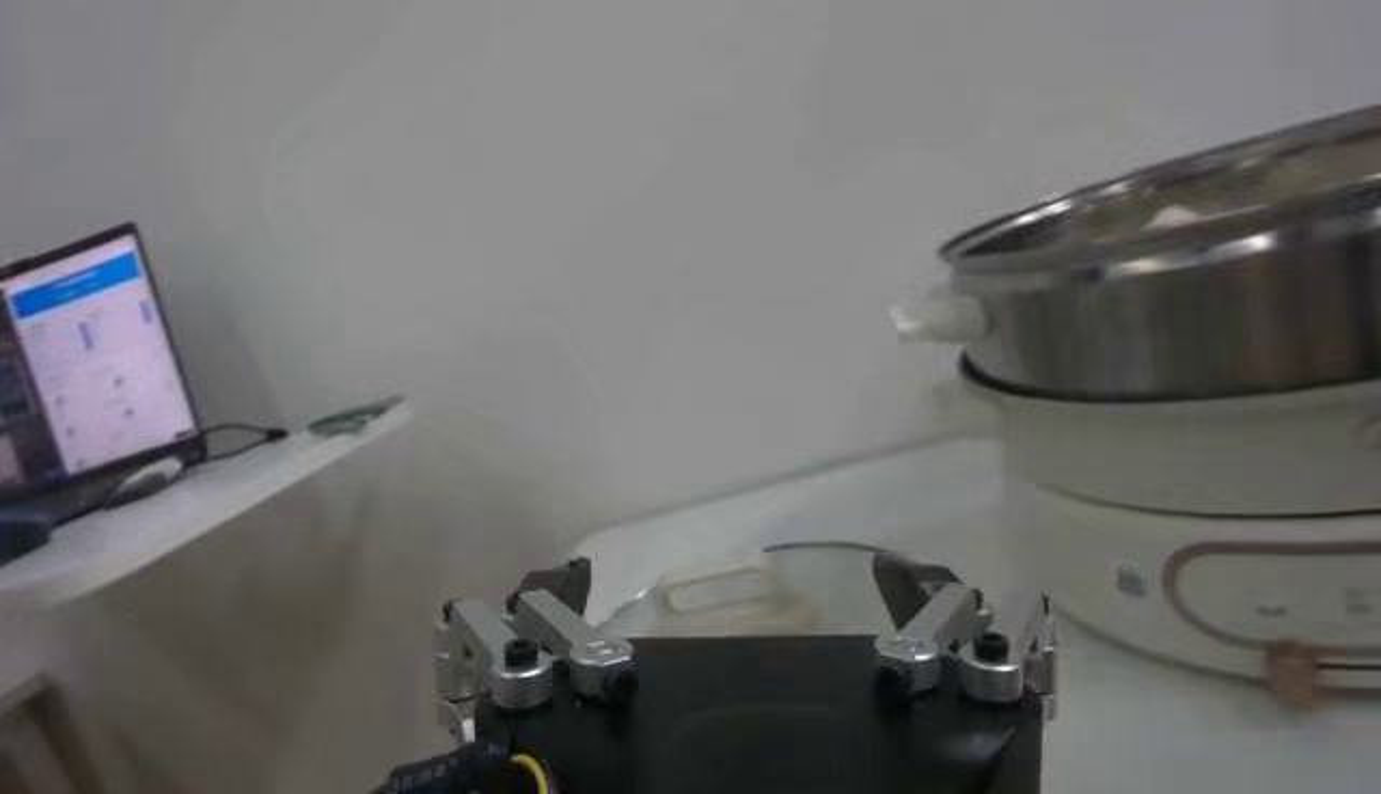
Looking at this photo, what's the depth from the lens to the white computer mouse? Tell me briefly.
It's roughly 0.619 metres from the lens.
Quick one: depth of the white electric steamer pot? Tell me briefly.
Roughly 0.289 metres from the viewpoint.
